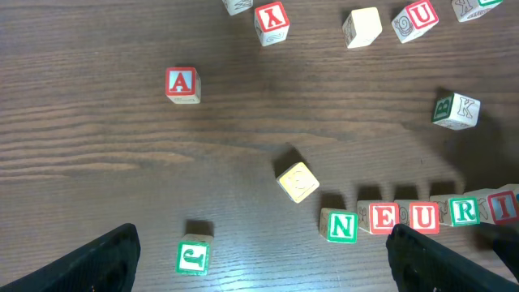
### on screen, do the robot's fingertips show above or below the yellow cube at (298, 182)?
Below

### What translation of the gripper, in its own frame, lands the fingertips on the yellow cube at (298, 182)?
Right by 3.6 centimetres, down by 7.4 centimetres and forward by 14.8 centimetres

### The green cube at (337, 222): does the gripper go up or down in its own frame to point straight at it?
Down

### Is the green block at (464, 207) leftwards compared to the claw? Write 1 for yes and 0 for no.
0

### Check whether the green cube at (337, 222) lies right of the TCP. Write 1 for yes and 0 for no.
1

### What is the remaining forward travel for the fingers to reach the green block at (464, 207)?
13.6 centimetres

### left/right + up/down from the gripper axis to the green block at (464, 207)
Right by 20.2 centimetres and down by 9.6 centimetres

